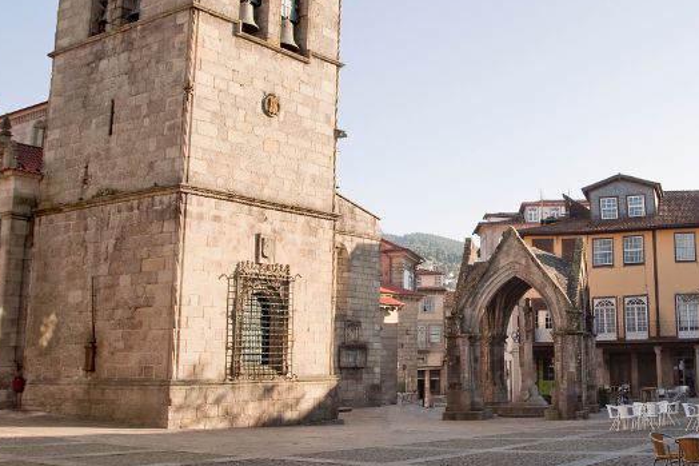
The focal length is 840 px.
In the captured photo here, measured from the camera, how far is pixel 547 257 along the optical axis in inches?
1006

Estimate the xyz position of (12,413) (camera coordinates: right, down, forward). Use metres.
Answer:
(-8.68, 4.76, 25.04)

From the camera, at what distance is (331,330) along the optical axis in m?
25.1

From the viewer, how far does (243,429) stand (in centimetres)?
2203

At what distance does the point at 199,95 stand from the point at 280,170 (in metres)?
3.15

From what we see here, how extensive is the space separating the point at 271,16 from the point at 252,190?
5231 mm

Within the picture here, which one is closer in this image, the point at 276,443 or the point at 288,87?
the point at 276,443

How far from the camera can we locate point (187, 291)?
850 inches

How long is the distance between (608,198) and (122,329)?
33.4m

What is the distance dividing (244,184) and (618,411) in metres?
11.4

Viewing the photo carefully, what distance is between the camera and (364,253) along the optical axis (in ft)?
106

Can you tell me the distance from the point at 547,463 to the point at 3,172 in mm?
18943

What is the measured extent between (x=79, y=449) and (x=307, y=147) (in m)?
11.1

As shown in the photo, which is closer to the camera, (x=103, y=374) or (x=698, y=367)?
(x=103, y=374)

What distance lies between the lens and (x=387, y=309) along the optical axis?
45.8m

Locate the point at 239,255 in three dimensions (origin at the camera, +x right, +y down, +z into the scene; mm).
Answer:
(-2689, 563, 22928)

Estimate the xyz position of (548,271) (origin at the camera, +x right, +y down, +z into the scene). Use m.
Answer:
(6.00, 1.18, 24.70)

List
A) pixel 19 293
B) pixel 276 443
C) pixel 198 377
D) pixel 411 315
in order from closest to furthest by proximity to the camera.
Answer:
1. pixel 276 443
2. pixel 198 377
3. pixel 19 293
4. pixel 411 315

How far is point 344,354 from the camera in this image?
102 ft

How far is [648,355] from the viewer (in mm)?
46719

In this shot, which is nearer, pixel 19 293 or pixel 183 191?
pixel 183 191

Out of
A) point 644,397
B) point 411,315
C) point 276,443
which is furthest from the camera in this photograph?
point 411,315

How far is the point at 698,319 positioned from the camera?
4433 cm
